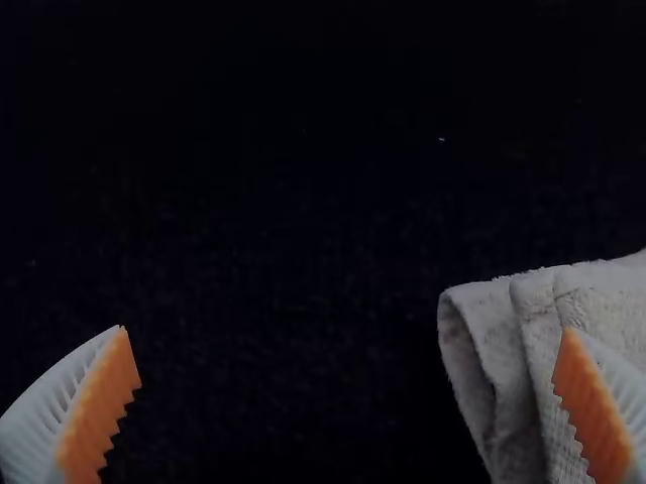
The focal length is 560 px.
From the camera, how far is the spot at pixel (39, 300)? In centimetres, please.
17.6 cm

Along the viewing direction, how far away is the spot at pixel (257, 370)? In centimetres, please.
17.3 cm

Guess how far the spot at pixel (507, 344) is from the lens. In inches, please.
6.0 in

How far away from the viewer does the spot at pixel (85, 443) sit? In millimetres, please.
87 mm

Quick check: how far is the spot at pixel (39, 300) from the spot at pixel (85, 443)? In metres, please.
0.113 m

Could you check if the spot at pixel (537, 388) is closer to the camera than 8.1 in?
yes

